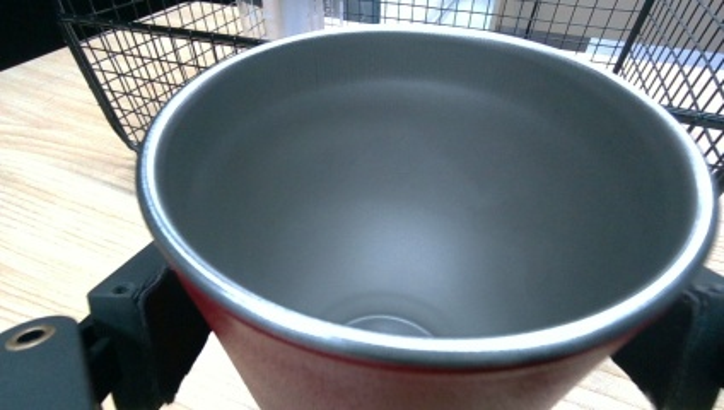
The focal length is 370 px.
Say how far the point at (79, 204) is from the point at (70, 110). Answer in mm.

approx 144mm

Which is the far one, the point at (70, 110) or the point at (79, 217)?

The point at (70, 110) is farther.

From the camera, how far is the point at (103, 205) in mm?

I'd say 240mm.

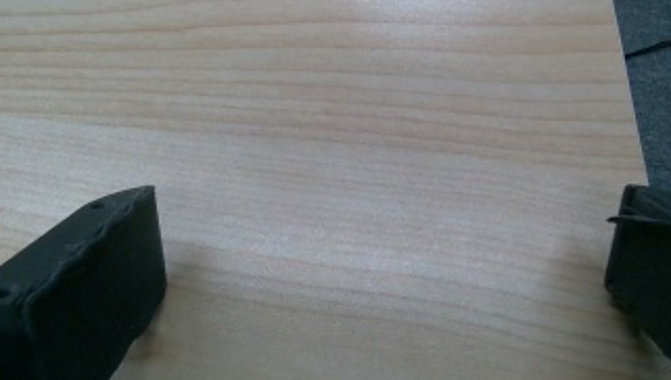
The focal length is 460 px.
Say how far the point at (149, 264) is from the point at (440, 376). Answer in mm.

approx 60mm

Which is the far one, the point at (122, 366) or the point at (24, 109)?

The point at (24, 109) is farther.

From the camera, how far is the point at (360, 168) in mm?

I'd say 111mm.

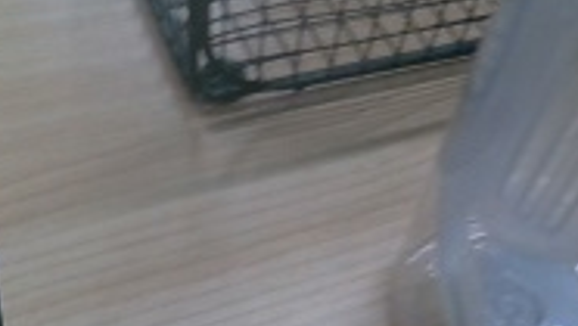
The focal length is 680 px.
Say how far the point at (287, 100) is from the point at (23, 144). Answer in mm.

approx 90mm

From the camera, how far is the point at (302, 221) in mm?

I'd say 206mm.

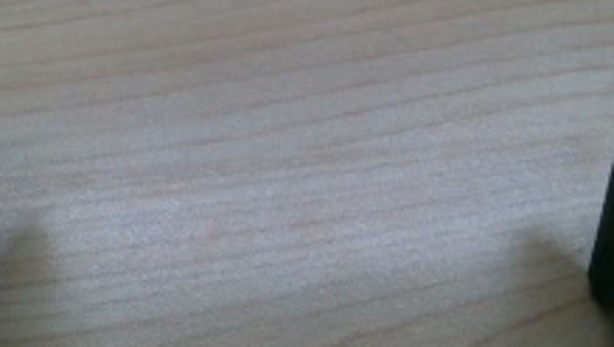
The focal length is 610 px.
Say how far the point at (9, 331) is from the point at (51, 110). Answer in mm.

approx 39mm

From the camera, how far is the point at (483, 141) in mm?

I'd say 113mm.

